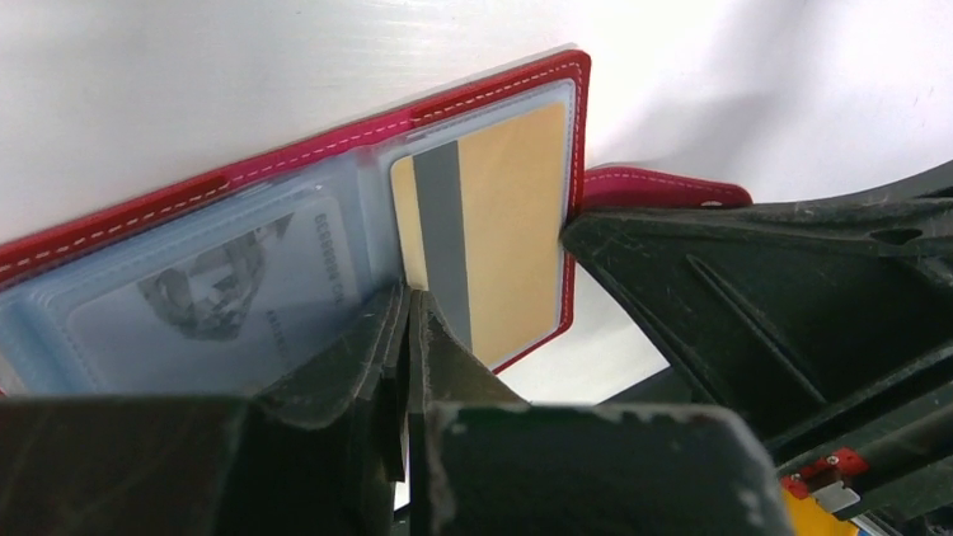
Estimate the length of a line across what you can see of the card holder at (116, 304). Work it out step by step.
True span ≈ 15.1 cm
Edge pixels: (4, 390), (581, 192)
Apparent span = √((581 - 4)² + (390 - 192)²) = 610 px
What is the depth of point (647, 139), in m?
0.188
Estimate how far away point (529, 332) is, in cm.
19.2
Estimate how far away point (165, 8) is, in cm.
9.2
